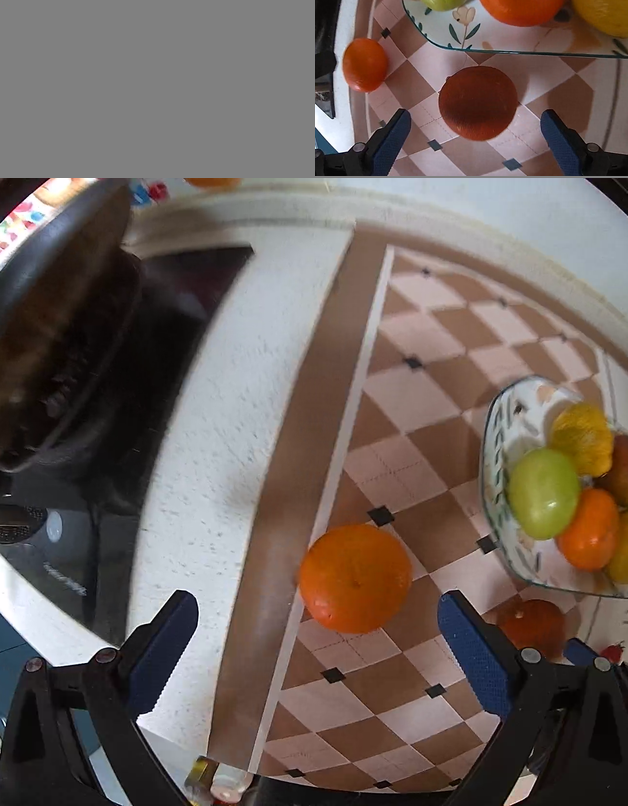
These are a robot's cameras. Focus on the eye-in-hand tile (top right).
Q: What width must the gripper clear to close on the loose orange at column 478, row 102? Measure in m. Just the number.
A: 0.051
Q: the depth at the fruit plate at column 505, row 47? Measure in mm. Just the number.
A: 119
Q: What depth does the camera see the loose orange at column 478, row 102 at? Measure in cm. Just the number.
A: 10.3
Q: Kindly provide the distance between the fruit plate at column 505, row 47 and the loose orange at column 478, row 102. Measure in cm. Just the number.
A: 4.3
